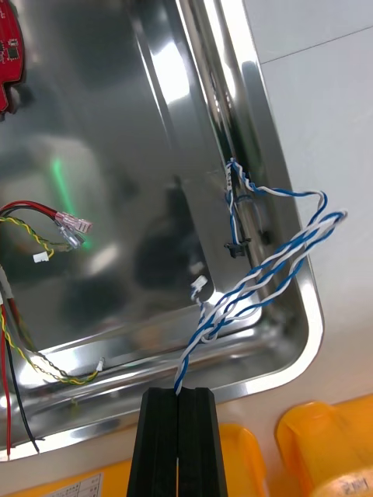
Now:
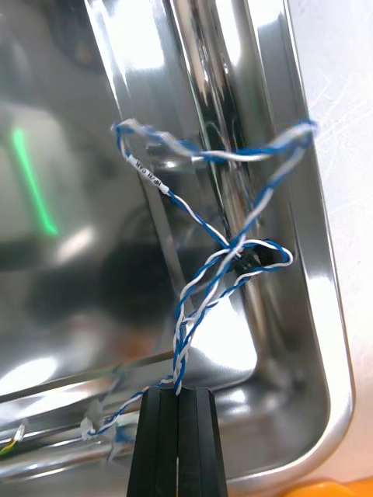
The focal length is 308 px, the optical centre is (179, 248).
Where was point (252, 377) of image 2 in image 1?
[260, 322]
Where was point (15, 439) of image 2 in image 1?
[97, 370]
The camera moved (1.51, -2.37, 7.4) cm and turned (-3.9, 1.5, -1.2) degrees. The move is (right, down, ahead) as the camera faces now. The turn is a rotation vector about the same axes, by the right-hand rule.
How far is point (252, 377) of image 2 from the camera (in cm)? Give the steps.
In image 1: (260, 322)
Lens distortion: small
Without the rotation = (260, 322) rotated by (3.9, -1.5, 1.2) degrees = (249, 301)
Shift in y = 301 − 377 = -76 px
Pixels from centre = 301 − 248 = 53 px
Depth = (focal length × move down − pixels from centre × move ahead) / shift = (308 × (-2.37) − 53 × 7.4) / (-76) = (-729.96 − 392.2) / (-76) = -1122.16 / (-76) = 14.8 cm
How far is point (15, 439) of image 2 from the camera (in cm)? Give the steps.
In image 1: (97, 370)
Lens distortion: small
Without the rotation = (97, 370) rotated by (3.9, -1.5, 1.2) degrees = (88, 345)
Shift in y = 345 − 439 = -94 px
Pixels from centre = 345 − 248 = 97 px
Depth = (focal length × move down − pixels from centre × move ahead) / shift = (308 × (-2.37) − 97 × 7.4) / (-94) = (-729.96 − 717.8) / (-94) = -1447.76 / (-94) = 15.4 cm
